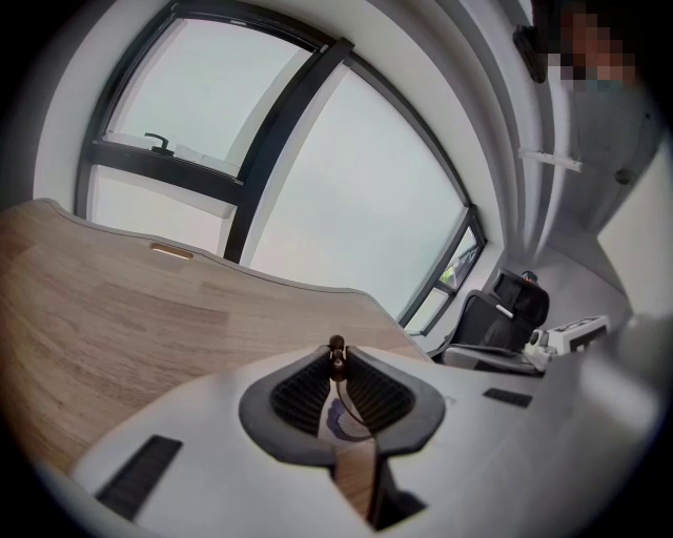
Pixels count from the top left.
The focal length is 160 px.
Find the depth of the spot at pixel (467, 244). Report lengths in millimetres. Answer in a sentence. The distance between the lens and the spot at pixel (467, 244) is 1728 millimetres.
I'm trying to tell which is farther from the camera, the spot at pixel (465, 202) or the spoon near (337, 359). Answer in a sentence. Of the spot at pixel (465, 202) and the spoon near (337, 359), the one farther from the camera is the spot at pixel (465, 202).
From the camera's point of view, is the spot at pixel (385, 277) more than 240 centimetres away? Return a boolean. false
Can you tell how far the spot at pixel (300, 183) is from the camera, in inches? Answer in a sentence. The camera is separated from the spot at pixel (300, 183) by 27.4 inches.
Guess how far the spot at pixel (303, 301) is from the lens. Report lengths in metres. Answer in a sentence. The camera is separated from the spot at pixel (303, 301) by 0.386 metres.
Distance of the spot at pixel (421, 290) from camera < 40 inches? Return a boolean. false
